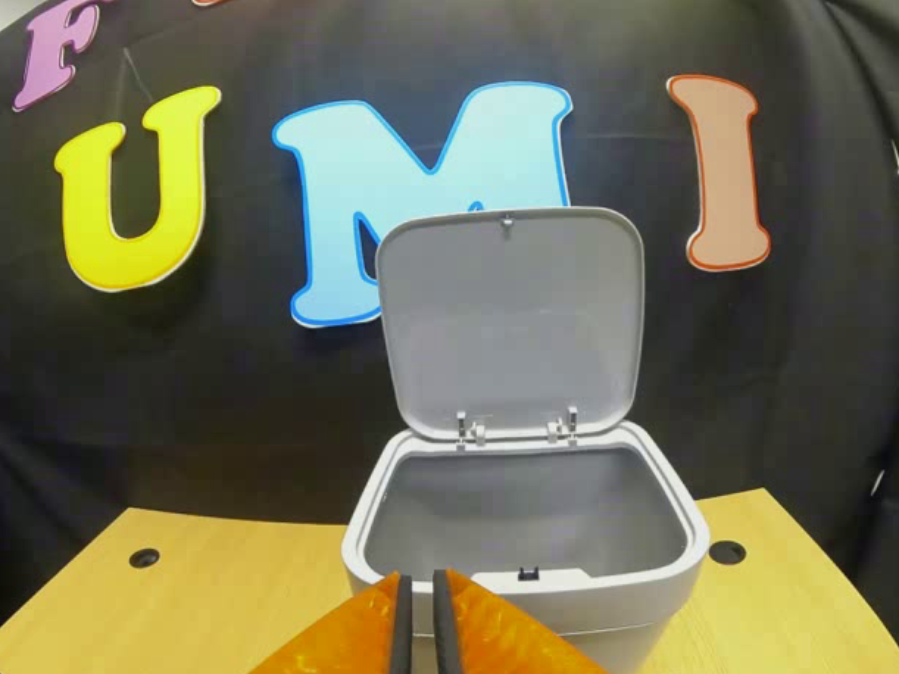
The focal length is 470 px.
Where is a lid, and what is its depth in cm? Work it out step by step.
Location: (511, 286)
Endpoints: (384, 329), (641, 318)
Size in pixels = sqrt((641 - 384)^2 + (329 - 318)^2) = 257 px
Actual size ≈ 18.9 cm
Depth = focal length * actual size / size in pixels = 470 * 18.9 / 257 = 34.6 cm
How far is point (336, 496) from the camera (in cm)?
64.3
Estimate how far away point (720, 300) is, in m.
0.504
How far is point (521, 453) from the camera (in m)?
0.363
